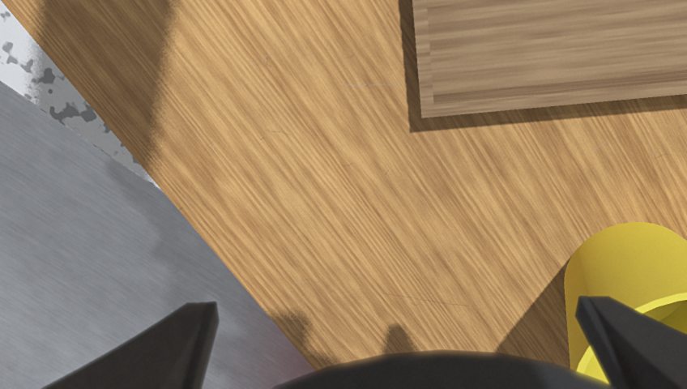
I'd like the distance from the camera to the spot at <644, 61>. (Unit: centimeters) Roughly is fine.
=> 26 cm
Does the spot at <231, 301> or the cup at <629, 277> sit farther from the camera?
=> the spot at <231, 301>
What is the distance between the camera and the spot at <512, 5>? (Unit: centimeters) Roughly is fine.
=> 25 cm
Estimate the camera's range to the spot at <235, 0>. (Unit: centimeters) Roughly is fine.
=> 27 cm
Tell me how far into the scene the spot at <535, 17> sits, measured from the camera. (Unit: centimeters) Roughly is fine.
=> 25 cm
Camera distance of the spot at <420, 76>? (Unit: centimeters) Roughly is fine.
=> 25 cm
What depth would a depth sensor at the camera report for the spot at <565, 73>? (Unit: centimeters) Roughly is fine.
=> 26 cm
